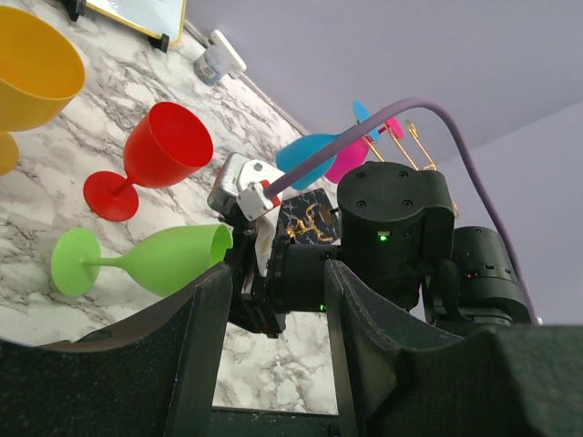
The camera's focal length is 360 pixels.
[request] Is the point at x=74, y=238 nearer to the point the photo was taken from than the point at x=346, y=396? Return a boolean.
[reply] False
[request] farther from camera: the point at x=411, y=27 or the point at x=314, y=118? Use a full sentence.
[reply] Of the point at x=411, y=27 and the point at x=314, y=118, the more remote from the camera is the point at x=314, y=118.
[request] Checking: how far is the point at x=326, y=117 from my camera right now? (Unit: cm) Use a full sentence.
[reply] The camera sees the point at x=326, y=117 at a depth of 101.8 cm.
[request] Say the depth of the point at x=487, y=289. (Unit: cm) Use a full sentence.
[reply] The point at x=487, y=289 appears at a camera distance of 24.5 cm.
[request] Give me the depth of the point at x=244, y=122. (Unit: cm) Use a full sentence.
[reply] From the look of it, the point at x=244, y=122 is 80.3 cm from the camera.
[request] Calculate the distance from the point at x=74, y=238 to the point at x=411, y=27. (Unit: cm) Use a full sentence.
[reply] The vector from the point at x=74, y=238 to the point at x=411, y=27 has a length of 79.0 cm.
